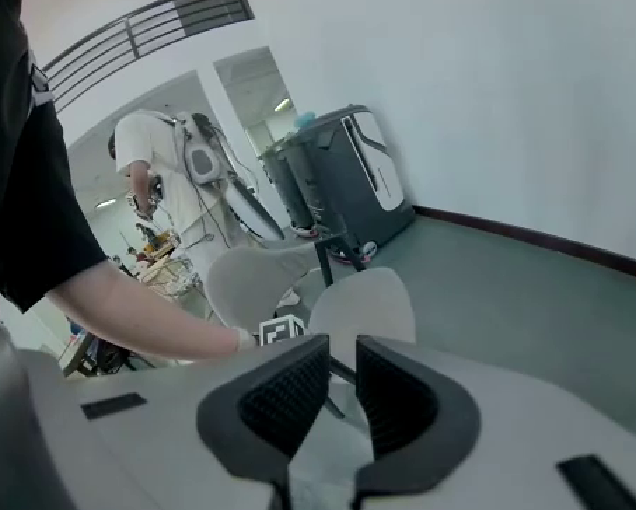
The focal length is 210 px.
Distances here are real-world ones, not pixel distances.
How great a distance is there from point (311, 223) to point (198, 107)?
3010 mm

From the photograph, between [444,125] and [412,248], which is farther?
[412,248]

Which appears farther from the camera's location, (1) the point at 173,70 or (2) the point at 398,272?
(1) the point at 173,70

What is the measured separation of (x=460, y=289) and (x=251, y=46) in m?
3.49

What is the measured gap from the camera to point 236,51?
1946 mm

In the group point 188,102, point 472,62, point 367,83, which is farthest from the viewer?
point 188,102

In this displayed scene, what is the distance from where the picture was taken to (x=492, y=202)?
1.07 meters

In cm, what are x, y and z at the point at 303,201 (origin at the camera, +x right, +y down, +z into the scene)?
(-15.0, -52.8, 204.0)

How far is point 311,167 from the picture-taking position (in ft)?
4.39

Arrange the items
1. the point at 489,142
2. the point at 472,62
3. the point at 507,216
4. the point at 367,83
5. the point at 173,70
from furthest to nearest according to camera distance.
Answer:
the point at 173,70, the point at 367,83, the point at 507,216, the point at 489,142, the point at 472,62

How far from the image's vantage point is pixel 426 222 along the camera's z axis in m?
1.62

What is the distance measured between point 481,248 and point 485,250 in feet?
0.10

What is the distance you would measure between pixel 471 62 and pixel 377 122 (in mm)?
897

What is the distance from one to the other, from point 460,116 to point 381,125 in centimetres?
69.0

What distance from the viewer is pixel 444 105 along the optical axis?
960 mm

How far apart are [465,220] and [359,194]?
2.767 feet

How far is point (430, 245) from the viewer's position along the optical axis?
1402 mm

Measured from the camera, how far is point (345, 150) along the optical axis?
1323 millimetres

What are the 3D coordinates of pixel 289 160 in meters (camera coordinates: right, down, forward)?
(-0.234, -0.727, 1.543)

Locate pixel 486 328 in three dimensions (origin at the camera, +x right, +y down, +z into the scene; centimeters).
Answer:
(79.4, 37.3, 81.0)

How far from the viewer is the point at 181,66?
1783mm

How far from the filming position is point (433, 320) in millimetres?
1008

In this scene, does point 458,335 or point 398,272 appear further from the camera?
point 398,272
